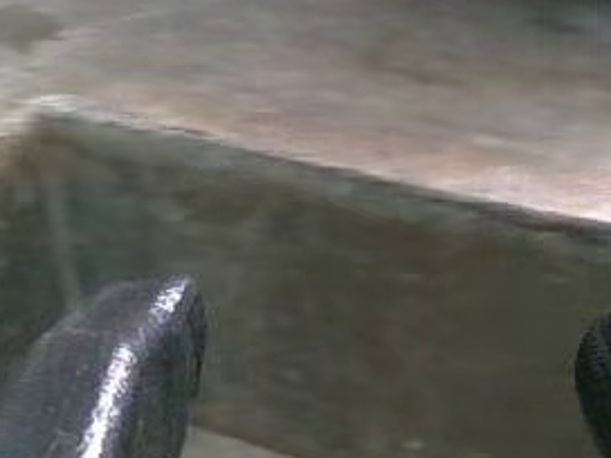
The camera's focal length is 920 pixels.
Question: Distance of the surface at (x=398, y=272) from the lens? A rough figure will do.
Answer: 16 cm

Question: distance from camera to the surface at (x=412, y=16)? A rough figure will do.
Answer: 23 cm

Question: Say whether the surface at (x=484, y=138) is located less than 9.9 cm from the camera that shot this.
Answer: Nope

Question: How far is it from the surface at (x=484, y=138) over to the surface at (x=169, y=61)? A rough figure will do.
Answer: 8 cm

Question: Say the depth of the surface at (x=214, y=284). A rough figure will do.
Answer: 19 cm

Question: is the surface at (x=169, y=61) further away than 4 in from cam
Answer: Yep

